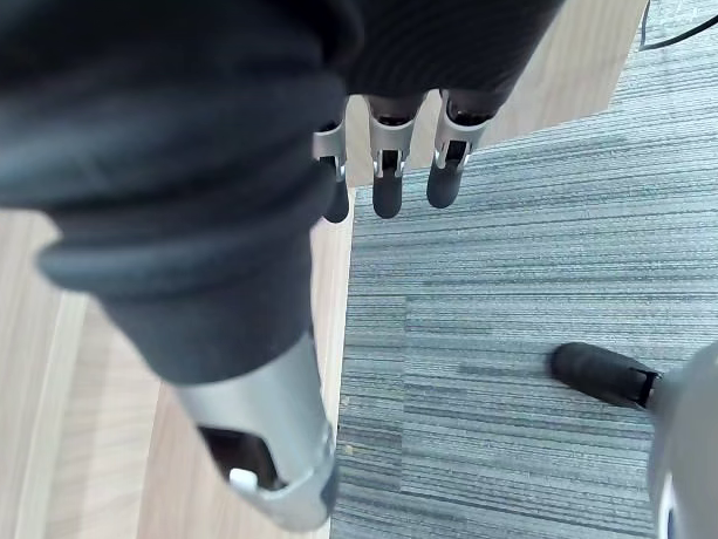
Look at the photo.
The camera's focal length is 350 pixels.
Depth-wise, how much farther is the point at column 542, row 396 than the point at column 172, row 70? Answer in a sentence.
The offset in depth of the point at column 542, row 396 relative to the point at column 172, row 70 is 488 millimetres.

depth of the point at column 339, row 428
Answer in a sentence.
The point at column 339, row 428 sits 634 millimetres from the camera.

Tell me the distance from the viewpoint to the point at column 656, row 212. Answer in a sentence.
The camera sees the point at column 656, row 212 at a depth of 526 millimetres.

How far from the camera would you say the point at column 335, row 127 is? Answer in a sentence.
The depth at the point at column 335, row 127 is 129 millimetres.

